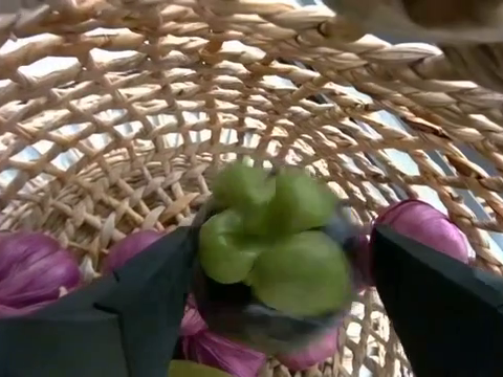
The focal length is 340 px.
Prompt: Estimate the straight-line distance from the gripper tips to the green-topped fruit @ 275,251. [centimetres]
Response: 1.8

